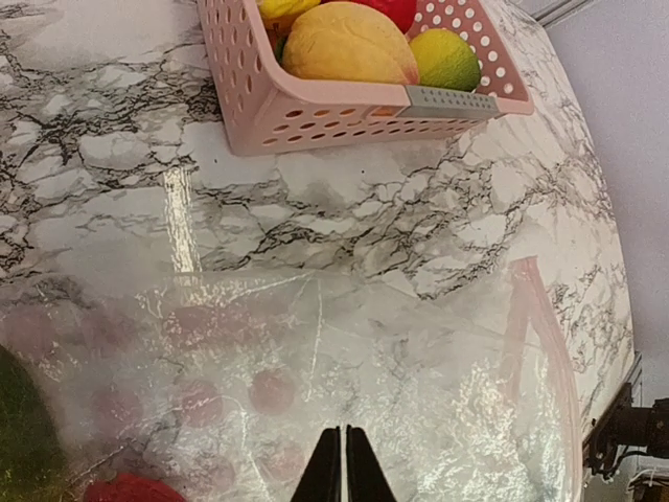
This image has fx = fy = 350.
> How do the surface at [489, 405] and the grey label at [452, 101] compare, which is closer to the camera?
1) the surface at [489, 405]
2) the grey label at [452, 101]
2
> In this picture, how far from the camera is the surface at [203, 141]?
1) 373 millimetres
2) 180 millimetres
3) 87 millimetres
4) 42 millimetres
2
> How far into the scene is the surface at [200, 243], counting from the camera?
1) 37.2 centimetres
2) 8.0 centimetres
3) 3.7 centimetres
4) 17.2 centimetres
4
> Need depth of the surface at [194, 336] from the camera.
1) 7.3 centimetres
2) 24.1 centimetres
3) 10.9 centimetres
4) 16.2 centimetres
4
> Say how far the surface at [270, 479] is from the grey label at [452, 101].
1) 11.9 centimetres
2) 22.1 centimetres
2
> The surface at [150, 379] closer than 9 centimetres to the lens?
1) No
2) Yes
1
